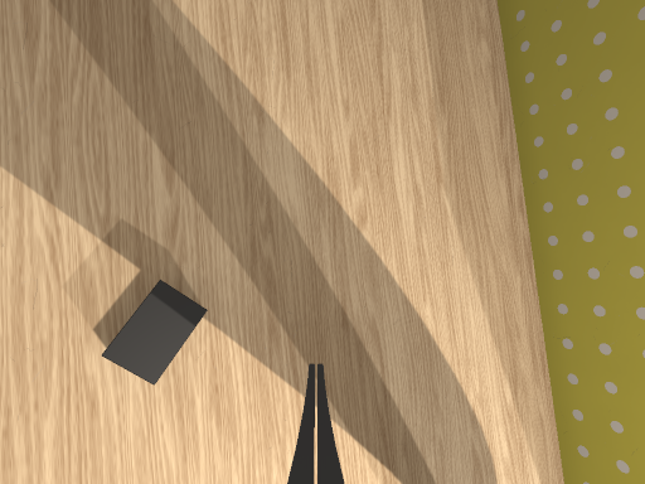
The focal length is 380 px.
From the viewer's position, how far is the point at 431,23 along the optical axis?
0.59 meters

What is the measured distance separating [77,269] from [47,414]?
5.28 inches

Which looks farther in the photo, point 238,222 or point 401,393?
point 401,393

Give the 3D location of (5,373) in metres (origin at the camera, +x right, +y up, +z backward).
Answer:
(-0.284, -0.118, -0.339)

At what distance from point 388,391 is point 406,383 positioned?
2.9 cm

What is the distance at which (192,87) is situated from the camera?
43.3cm

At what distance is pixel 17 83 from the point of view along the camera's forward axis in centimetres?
36.6

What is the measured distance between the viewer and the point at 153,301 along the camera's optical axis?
1.168 ft

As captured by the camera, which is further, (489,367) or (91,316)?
(489,367)

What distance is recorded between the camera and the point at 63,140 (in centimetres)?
37.7

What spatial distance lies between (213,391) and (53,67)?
37.0 centimetres

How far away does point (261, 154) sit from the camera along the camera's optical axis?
458 millimetres

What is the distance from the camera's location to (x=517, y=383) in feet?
1.92

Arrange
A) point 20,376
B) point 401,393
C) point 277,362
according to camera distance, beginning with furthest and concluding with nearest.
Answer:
point 401,393, point 277,362, point 20,376

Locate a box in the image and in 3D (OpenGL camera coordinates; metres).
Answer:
(155, 333), at (-0.156, -0.085, -0.354)

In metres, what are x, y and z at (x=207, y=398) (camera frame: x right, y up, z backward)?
(-0.123, -0.168, -0.404)

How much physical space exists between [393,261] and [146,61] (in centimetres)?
38.2

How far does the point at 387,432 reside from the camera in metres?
0.49
